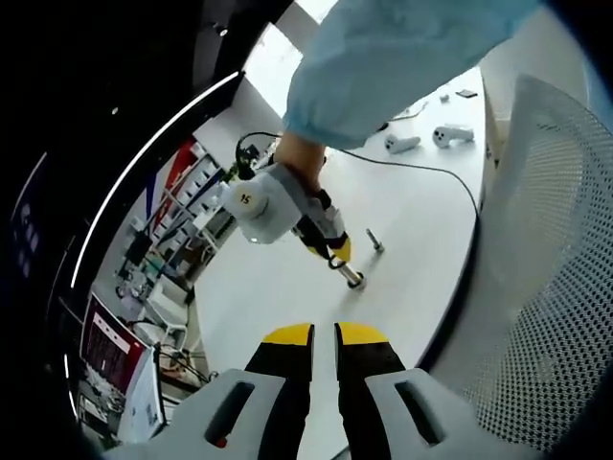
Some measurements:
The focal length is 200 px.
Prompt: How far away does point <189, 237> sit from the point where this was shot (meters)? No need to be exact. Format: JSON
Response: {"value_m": 4.37}

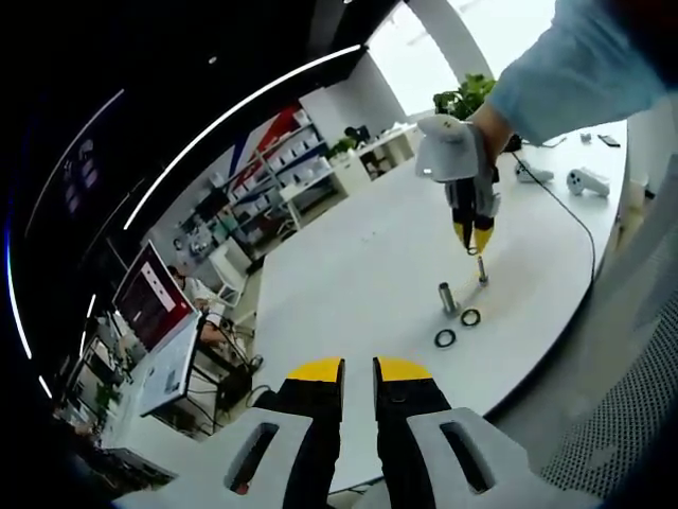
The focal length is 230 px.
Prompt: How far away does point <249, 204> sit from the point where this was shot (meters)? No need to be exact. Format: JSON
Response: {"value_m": 4.94}

